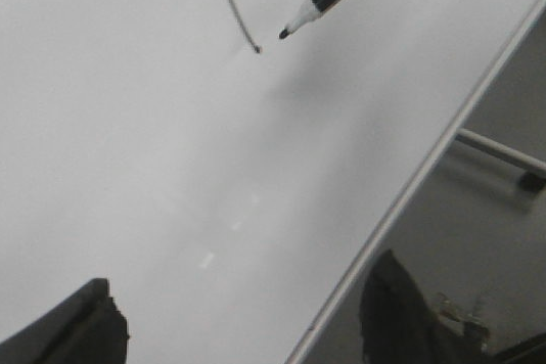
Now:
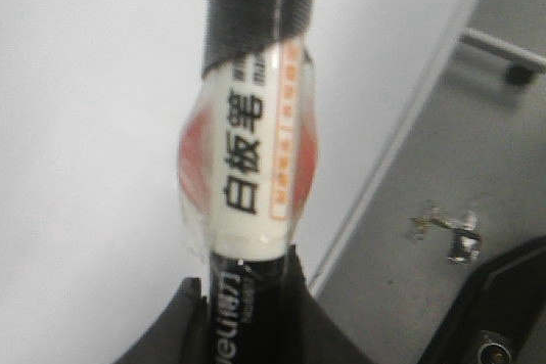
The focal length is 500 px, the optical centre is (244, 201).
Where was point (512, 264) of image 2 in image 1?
[518, 358]
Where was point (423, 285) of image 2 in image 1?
out of view
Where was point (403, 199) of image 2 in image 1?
hidden
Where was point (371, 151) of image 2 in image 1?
[362, 222]
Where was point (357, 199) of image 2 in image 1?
[349, 261]
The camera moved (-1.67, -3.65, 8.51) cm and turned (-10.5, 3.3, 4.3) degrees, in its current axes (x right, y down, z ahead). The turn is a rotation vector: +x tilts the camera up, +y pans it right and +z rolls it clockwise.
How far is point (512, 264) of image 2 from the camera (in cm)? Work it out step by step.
Match in image 1: (518, 358)
Lens distortion: small
With the camera's turn undone = (518, 358) rotated by (10.5, -3.3, -4.3) degrees = (480, 241)
Shift in x = 480 - 512 = -32 px
Pixels from centre = 480 - 244 = 236 px
Depth = (focal length · move right - pixels from centre · move ahead) / shift = (500 · (-1.67) - 236 · 8.51) / (-32) = (-835 - 2008.36) / (-32) = -2843.36 / (-32) = 88.9 cm
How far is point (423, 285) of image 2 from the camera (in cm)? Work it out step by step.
Match in image 1: out of view, so can't triangulate
Depth by eye ≈ 100.8 cm
